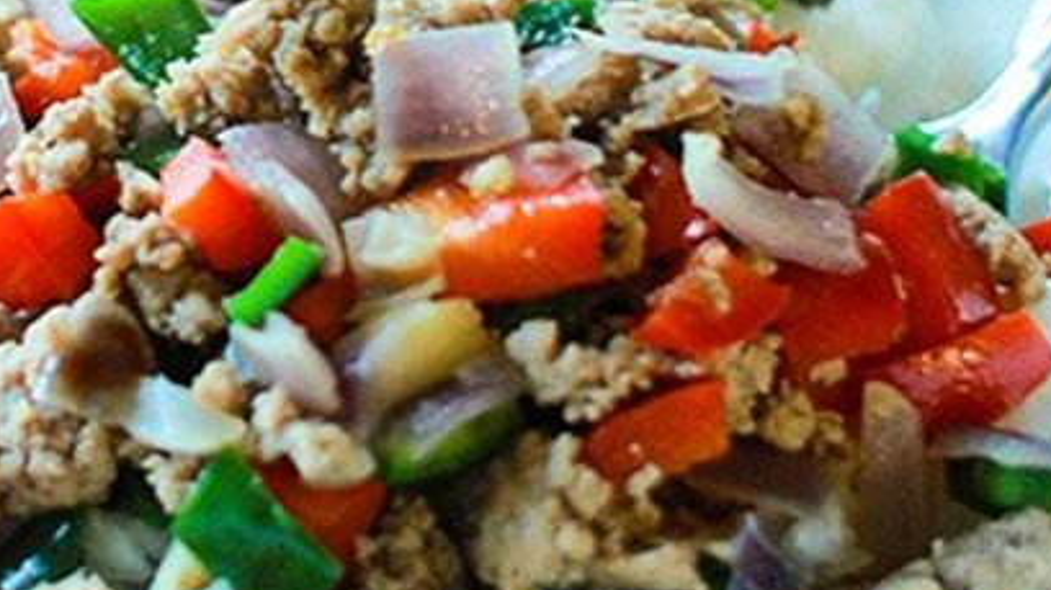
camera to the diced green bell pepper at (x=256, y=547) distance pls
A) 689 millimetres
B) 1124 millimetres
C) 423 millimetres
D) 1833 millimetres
C
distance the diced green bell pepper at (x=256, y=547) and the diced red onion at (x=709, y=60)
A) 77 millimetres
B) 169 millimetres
A
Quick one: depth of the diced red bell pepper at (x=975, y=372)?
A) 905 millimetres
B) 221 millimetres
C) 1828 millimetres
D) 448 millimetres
D
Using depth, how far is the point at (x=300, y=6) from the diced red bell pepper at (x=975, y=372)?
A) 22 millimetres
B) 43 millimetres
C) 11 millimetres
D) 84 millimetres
D
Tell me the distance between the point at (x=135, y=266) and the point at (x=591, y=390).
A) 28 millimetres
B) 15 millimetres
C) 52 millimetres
C
